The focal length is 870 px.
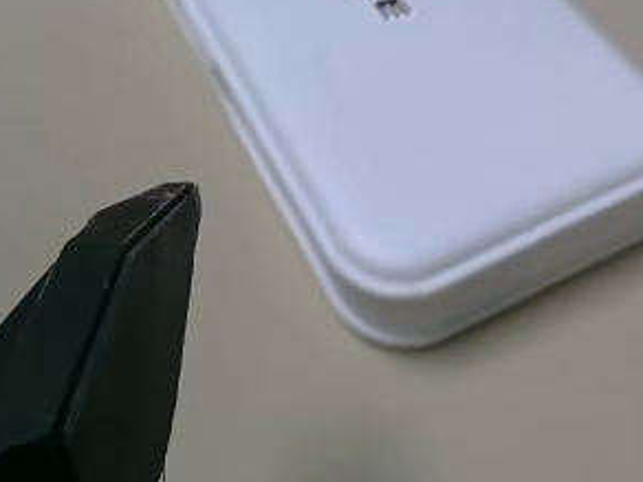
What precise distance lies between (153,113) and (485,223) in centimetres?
10.2

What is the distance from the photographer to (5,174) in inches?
8.82

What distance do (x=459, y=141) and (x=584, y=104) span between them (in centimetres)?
3.1

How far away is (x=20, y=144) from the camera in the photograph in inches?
9.04

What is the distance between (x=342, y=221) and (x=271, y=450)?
48 millimetres

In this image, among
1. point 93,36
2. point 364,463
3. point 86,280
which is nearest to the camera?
point 86,280

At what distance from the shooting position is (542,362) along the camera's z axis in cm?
18.7

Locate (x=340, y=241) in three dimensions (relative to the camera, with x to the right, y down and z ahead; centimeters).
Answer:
(0.4, 0.0, 17.9)

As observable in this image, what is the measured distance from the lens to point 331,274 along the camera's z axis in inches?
7.39

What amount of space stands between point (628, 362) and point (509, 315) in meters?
0.027

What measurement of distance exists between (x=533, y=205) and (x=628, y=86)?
0.139ft

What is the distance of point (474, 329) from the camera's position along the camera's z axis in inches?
7.57

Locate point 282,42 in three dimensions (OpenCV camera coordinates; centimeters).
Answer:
(-0.9, -4.8, 20.9)

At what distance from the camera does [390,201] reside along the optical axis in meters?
0.180

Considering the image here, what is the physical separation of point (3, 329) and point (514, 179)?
119mm

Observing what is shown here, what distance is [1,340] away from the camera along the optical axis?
0.291ft

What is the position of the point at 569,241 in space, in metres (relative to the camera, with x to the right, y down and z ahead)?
(0.053, 0.000, 0.183)

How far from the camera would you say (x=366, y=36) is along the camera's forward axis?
20.9 cm

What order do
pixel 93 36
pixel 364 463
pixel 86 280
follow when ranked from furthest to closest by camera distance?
pixel 93 36, pixel 364 463, pixel 86 280

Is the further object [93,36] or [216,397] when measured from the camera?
[93,36]

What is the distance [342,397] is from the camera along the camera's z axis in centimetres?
18.5

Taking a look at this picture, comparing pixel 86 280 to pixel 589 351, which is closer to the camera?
pixel 86 280
